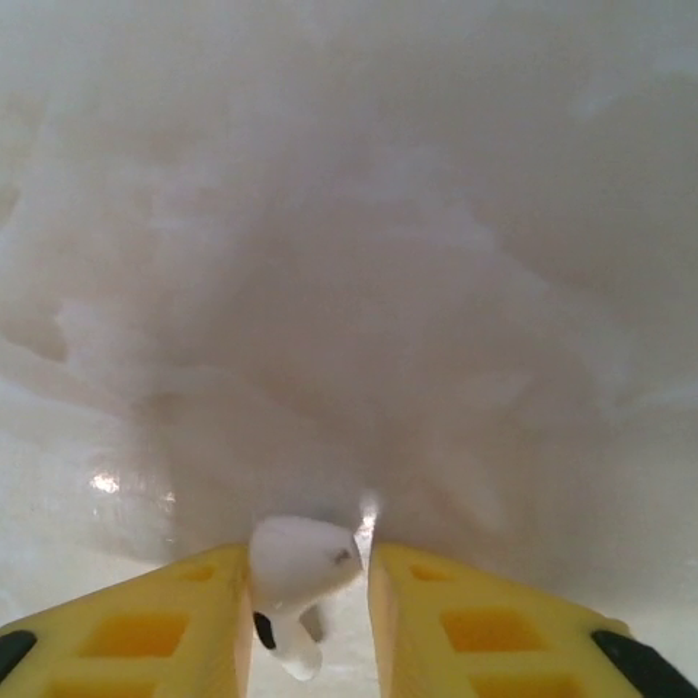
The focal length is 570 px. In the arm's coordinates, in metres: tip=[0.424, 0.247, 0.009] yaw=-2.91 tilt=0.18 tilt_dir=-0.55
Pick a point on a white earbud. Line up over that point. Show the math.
White earbud: at (303, 559)
Where the gripper would land: (315, 571)
Gap right in the image ≈ -0.001 m
Gap up in the image ≈ 0.006 m
Image right, in the arm's axes = (cos(yaw), sin(yaw)) = (cos(-2.91), sin(-2.91)) = (-0.973, -0.230)
Image up, in the arm's axes = (-sin(yaw), cos(yaw)) = (0.230, -0.973)
Move = gap right × image right + gap up × image up = -0.001 × (-0.973, -0.230) + 0.006 × (0.230, -0.973) = (0.002, -0.006) m
Goal = tip + move = (0.424, 0.247) + (0.002, -0.006) = (0.426, 0.241) m
Distance to move = √(0.002² + (-0.006)²) = 0.006 m
Lined up before moving (within 0.02 m)? 0.006 < 0.02, so yes
